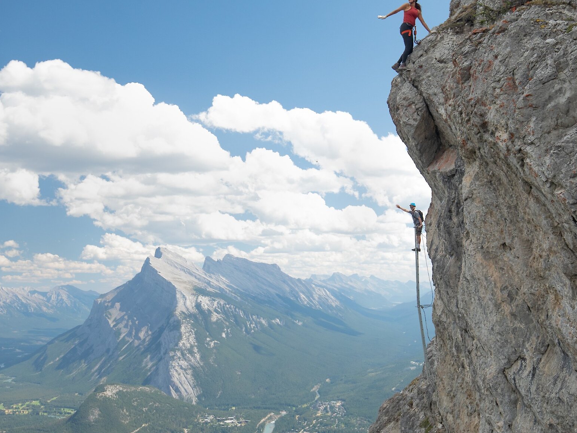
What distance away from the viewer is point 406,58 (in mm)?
22515

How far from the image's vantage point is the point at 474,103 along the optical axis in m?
16.2

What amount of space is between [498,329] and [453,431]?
9.85 metres

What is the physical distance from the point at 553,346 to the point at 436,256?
8.97 m

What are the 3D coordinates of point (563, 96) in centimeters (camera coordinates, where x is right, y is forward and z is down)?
(820, 1341, -355)

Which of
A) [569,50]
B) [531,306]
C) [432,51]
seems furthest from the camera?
[432,51]

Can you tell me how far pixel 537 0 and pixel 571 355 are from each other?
12716mm

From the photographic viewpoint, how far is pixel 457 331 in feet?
78.5

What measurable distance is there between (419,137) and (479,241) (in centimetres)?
640

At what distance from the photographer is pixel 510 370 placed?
742 inches

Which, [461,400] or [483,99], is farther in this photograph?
[461,400]

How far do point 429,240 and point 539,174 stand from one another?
579 inches

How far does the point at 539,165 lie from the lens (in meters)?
13.3

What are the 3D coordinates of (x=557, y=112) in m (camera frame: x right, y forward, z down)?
(8.04, 13.42, -3.10)

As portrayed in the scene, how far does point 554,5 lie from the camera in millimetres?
16134

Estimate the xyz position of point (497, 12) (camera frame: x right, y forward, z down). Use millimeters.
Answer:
(8832, 18802, -8534)

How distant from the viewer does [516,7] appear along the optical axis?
698 inches

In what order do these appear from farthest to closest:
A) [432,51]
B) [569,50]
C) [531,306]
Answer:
[432,51] → [531,306] → [569,50]

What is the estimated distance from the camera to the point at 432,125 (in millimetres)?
22714

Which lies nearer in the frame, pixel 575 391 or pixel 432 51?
pixel 575 391

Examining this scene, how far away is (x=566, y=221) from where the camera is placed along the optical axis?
13.1 m

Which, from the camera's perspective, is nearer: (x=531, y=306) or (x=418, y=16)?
(x=531, y=306)

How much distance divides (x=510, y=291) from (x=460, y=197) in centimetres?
485
